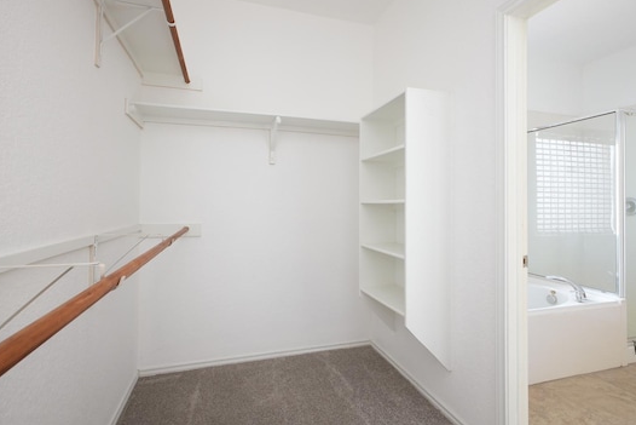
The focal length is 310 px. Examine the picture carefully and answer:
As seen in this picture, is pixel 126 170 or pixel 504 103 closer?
pixel 504 103

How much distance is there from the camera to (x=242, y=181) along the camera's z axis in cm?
234

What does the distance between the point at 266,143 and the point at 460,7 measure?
1.51m

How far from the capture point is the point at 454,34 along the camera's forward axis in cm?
163

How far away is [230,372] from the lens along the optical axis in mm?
2207

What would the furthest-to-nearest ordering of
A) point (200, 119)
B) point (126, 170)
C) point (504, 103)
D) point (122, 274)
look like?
point (200, 119)
point (126, 170)
point (504, 103)
point (122, 274)

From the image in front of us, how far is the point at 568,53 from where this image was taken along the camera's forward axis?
271cm

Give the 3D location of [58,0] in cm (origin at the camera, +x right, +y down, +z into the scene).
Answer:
(-91, -75, 109)

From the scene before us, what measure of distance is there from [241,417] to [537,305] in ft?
8.39

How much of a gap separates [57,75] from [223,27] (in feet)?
4.85

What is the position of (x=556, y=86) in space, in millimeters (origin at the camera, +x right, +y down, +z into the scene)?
(2344, -1237, 2860)

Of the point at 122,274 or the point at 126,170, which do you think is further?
the point at 126,170

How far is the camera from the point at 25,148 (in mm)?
948

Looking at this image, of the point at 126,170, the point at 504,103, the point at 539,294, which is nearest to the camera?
the point at 504,103

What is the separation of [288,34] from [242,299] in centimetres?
209

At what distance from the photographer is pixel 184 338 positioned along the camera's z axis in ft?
7.42

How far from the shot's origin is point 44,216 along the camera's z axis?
1.04 meters

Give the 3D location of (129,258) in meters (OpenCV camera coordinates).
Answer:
(-1.15, 0.28, 1.95)

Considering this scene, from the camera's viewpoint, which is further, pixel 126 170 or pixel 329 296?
pixel 329 296

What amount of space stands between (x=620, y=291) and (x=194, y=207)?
3297 mm

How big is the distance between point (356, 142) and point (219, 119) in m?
1.09

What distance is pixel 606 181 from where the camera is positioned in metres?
2.46

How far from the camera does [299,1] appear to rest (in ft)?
7.43
